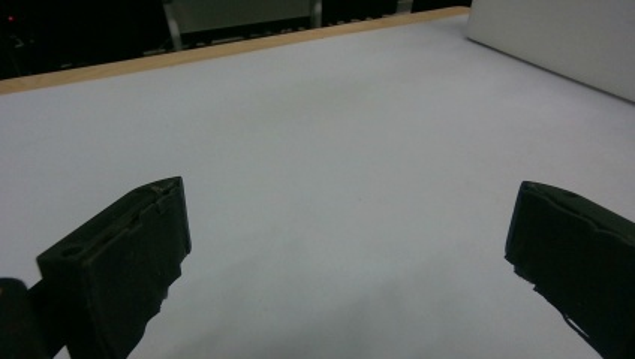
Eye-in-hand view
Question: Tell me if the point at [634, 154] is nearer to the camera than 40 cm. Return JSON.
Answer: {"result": true}

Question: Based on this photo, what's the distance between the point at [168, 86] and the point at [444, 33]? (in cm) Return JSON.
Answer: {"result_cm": 38.4}

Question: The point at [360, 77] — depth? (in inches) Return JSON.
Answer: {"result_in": 13.8}

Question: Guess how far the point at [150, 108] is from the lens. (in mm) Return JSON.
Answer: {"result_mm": 293}

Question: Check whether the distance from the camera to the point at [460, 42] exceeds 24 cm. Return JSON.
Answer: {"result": true}

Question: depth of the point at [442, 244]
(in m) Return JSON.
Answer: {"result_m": 0.187}

